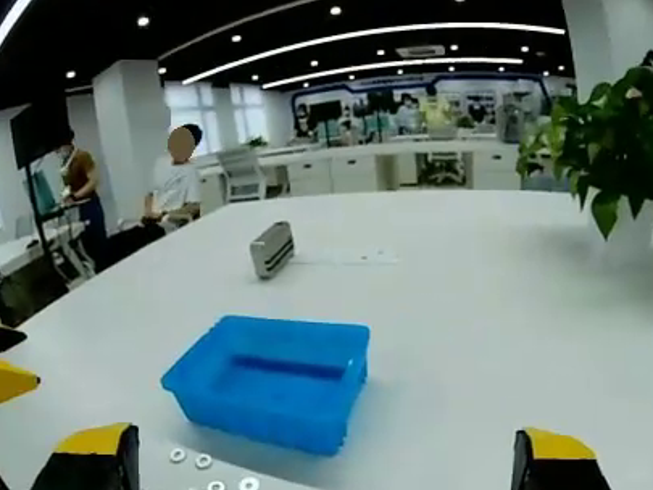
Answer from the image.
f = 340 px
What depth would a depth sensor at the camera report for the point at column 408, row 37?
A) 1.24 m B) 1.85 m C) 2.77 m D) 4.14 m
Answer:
D) 4.14 m
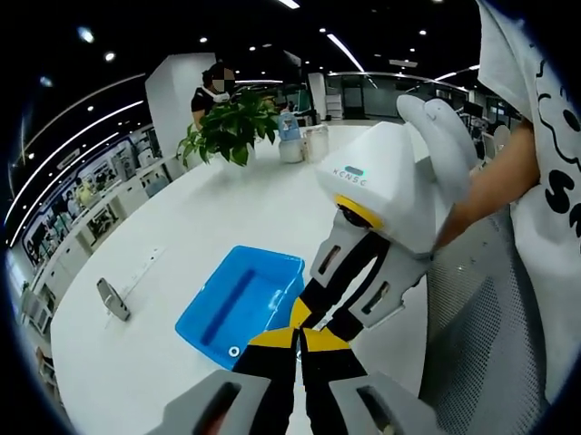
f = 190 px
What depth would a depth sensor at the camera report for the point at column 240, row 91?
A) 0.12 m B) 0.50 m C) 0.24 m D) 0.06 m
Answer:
B) 0.50 m
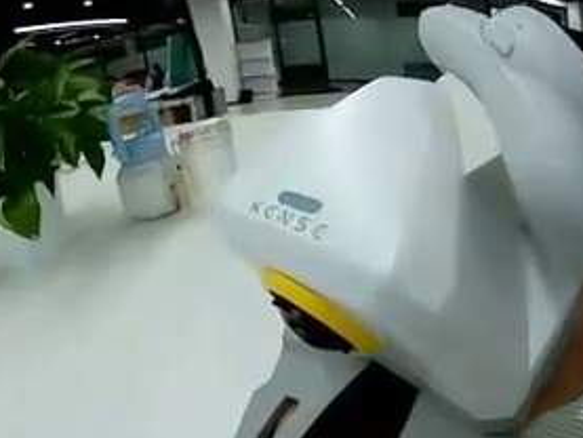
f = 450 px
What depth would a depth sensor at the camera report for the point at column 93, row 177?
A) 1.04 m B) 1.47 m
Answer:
A) 1.04 m
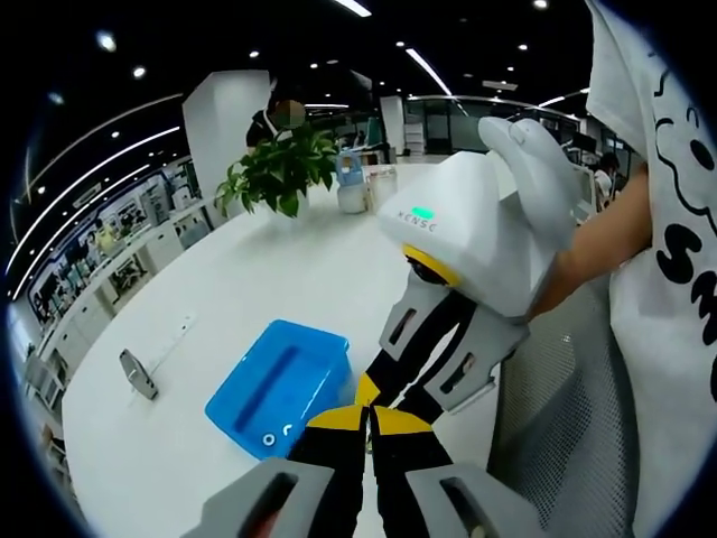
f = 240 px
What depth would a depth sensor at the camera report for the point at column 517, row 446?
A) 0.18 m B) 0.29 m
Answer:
A) 0.18 m
